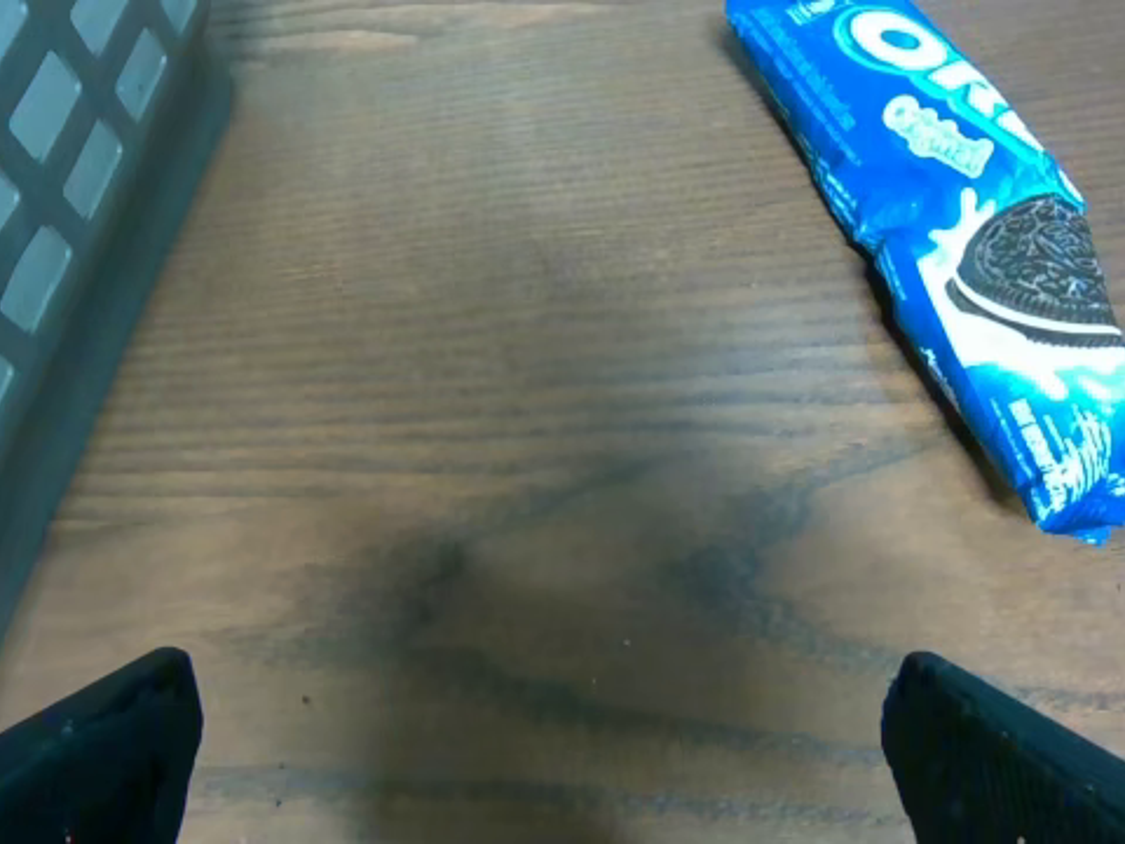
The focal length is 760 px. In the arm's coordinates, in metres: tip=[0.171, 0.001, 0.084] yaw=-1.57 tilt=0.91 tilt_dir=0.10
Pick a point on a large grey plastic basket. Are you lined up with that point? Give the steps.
Large grey plastic basket: at (1, 125)
Spot straight below the gripper: (579, 736)
Gap right in the image ≈ -0.123 m
Gap up in the image ≈ 0.121 m
Image right, in the arm's axes = (cos(yaw), sin(yaw)) = (cos(-1.57), sin(-1.57)) = (0.001, -1.000)
Image up, in the arm's axes = (-sin(yaw), cos(yaw)) = (1.000, 0.001)
Move = gap right · image right + gap up · image up = -0.123 · (0.001, -1.000) + 0.121 · (1.000, 0.001) = (0.121, 0.123) m
Goal = tip + move = (0.171, 0.001) + (0.121, 0.123) = (0.292, 0.124) m
Distance to move = √(0.121² + 0.123²) = 0.173 m
Lined up (within 0.02 m)? 0.173 ≥ 0.02, so no
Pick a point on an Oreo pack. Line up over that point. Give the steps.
Oreo pack: at (948, 191)
Spot straight below the gripper: (579, 736)
Gap right in the image ≈ 0.100 m
Gap up in the image ≈ 0.129 m
Image right, in the arm's axes = (cos(yaw), sin(yaw)) = (cos(-1.57), sin(-1.57)) = (0.001, -1.000)
Image up, in the arm's axes = (-sin(yaw), cos(yaw)) = (1.000, 0.001)
Move = gap right · image right + gap up · image up = 0.100 · (0.001, -1.000) + 0.129 · (1.000, 0.001) = (0.129, -0.100) m
Goal = tip + move = (0.171, 0.001) + (0.129, -0.100) = (0.300, -0.099) m
Distance to move = √(0.129² + (-0.100)²) = 0.163 m
Lined up before the move (within 0.02 m)? 0.163 ≥ 0.02, so no
